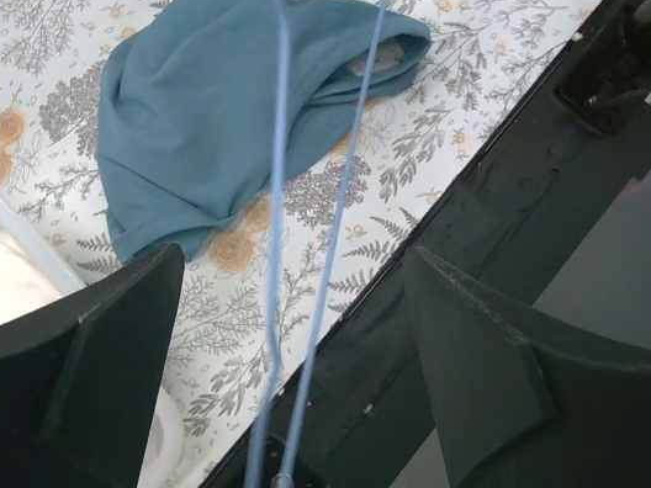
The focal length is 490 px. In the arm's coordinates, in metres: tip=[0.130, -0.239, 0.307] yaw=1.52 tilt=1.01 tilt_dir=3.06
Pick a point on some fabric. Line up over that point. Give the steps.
Fabric: pixel (186, 106)
Going straight down, the gripper lands at: (282, 260)
Offset right in the image: about -0.079 m
Offset up in the image: about 0.125 m
Image right, in the arm's axes = (cos(yaw), sin(yaw)) = (cos(1.52), sin(1.52)) = (0.051, 0.999)
Image up, in the arm's axes = (-sin(yaw), cos(yaw)) = (-0.999, 0.051)
Move = offset right * image right + offset up * image up = -0.079 * (0.051, 0.999) + 0.125 * (-0.999, 0.051) = (-0.129, -0.073) m
New position = tip + move = (0.130, -0.239) + (-0.129, -0.073) = (0.001, -0.312) m
Length of the move = sqrt((-0.129)^2 + (-0.073)^2) = 0.148 m
Already lined up (within 0.02 m)? 0.148 >= 0.02, so no
